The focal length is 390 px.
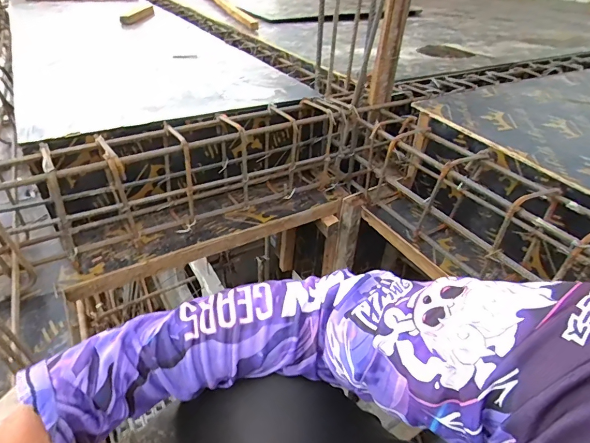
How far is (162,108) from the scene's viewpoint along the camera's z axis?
3.600 feet

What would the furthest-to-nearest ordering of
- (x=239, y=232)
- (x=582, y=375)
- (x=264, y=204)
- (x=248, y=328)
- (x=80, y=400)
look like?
(x=264, y=204) > (x=239, y=232) > (x=248, y=328) > (x=80, y=400) > (x=582, y=375)

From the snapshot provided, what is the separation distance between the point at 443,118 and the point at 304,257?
91.8cm

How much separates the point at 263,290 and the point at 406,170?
1.17 metres

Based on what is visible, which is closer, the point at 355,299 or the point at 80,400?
the point at 80,400

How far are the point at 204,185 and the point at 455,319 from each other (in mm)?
1017

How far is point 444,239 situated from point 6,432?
43.25 inches

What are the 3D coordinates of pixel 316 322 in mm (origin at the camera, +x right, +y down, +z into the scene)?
(16, 77, 292)

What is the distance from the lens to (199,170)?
1144 mm

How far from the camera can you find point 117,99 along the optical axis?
3.822 feet

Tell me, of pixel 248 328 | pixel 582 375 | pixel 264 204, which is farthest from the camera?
pixel 264 204

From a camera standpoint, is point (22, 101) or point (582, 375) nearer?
point (582, 375)

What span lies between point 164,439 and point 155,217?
86.5 centimetres

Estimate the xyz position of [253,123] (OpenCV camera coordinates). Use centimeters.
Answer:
(-12.4, -29.5, 116.0)

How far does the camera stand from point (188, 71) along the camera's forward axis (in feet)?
4.75

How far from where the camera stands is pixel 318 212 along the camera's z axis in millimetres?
1220

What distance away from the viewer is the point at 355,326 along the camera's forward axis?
0.877 ft

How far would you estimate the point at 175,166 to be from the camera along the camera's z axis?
109.2 centimetres

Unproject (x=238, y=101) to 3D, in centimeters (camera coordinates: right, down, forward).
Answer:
(-17.0, -36.2, 116.6)

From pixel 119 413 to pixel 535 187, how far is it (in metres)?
0.97

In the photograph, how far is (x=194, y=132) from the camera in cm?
108.6

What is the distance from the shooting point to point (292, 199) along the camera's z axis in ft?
4.00
